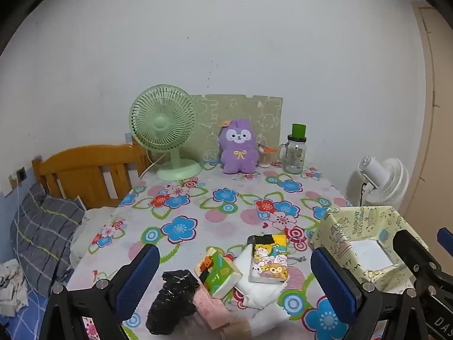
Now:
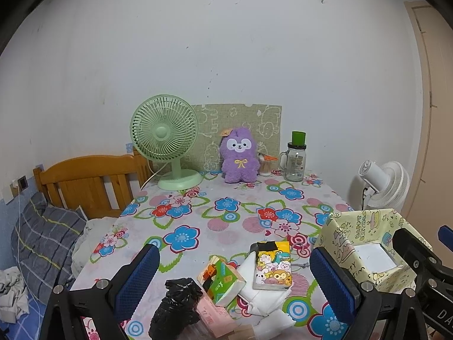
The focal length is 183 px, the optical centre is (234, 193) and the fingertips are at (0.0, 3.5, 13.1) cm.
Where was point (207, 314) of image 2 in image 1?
[204, 306]
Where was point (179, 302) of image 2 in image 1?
[176, 294]
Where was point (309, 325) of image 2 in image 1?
[304, 319]
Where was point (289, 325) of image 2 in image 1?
[284, 319]
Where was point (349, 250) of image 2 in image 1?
[345, 246]
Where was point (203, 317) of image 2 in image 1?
[199, 309]
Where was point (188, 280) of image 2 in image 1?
[185, 272]
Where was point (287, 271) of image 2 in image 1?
[283, 265]
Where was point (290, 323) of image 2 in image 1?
[285, 317]
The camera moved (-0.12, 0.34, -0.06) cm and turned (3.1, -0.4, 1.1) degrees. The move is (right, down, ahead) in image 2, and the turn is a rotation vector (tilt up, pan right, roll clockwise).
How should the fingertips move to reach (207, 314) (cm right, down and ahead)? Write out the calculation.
Same point in image 1: (204, 306)
Lens distortion: too large to triangulate
Depth ≈ 22.0 cm
Right of the camera ≈ -3.8 cm
Down from the camera ≈ 17.4 cm
Offset = (right, down, depth) - fingertips = (-3.8, 17.4, 22.0) - (0.0, 3.5, 13.1) = (-3.8, 13.9, 8.9) cm
If I closed now, would that point be between the fingertips? no
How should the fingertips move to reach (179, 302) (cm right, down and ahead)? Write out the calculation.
Same point in image 1: (176, 294)
Lens distortion: too large to triangulate
Depth ≈ 19.5 cm
Right of the camera ≈ -6.9 cm
Down from the camera ≈ 13.8 cm
Offset = (right, down, depth) - fingertips = (-6.9, 13.8, 19.5) - (0.0, 3.5, 13.1) = (-6.9, 10.3, 6.4) cm
If I closed now, would that point be between the fingertips? no
